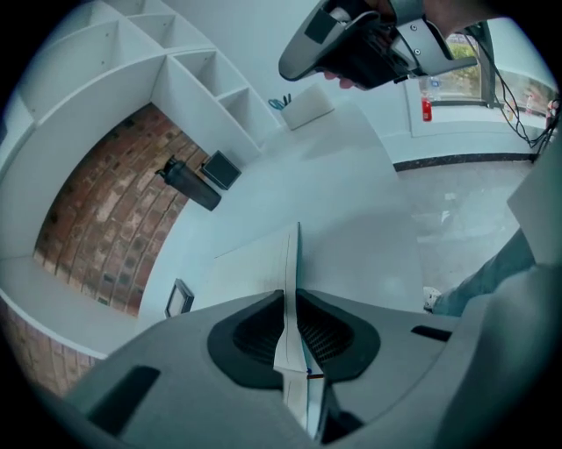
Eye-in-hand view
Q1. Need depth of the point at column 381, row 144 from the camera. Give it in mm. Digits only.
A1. 166

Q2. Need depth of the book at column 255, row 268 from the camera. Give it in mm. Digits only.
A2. 166

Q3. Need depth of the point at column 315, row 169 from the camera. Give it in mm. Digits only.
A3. 225

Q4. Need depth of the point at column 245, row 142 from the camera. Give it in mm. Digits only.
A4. 428

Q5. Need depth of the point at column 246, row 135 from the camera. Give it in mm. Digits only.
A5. 405

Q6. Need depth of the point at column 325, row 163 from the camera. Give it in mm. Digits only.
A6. 218

